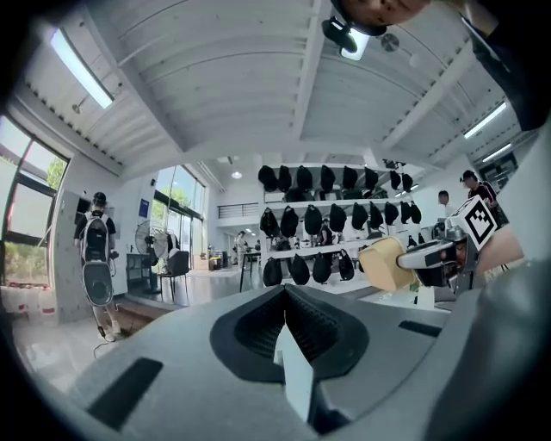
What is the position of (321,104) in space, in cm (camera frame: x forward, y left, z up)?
(141.0, -58.3, 160.7)

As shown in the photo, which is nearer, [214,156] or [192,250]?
[214,156]

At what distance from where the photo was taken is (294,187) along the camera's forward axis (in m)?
1.315

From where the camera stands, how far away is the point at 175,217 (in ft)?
12.519

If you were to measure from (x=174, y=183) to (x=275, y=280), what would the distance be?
15.958 ft

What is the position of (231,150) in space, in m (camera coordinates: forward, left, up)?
(1.824, 0.755, 1.093)

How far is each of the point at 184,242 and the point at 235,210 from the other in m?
2.614

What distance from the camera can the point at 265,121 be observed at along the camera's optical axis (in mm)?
1650

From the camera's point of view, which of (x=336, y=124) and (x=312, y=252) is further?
(x=336, y=124)

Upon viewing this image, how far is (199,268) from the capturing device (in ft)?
14.717

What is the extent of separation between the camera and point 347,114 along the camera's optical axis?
1531 mm

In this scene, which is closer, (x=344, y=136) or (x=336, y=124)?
(x=336, y=124)

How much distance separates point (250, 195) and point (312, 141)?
4.527m

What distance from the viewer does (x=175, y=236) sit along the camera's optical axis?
329.8cm

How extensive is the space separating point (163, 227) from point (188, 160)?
9.152ft

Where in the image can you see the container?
[383,263]

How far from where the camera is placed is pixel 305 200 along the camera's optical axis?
4.241ft

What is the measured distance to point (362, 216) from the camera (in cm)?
106.8
